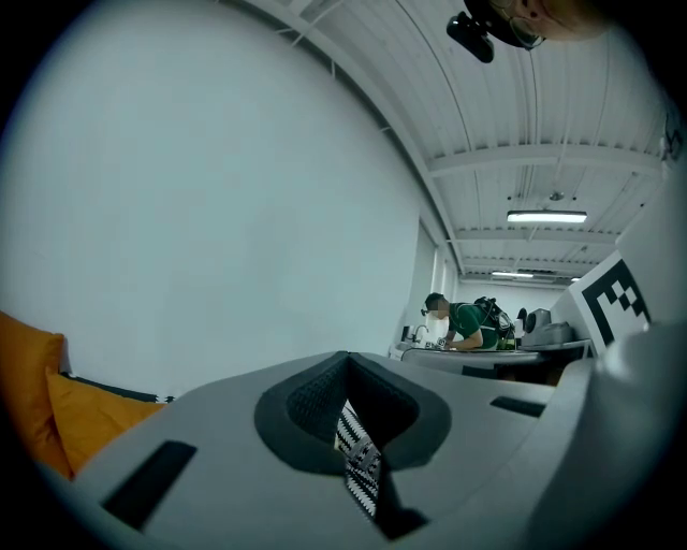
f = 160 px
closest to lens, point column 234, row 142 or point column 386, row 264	point column 234, row 142
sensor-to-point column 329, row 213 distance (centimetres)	80.1
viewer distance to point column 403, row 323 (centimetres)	160.1
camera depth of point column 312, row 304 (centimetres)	75.5
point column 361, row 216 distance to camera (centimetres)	99.2
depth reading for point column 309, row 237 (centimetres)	72.8
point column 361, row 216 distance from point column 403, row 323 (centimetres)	118.8
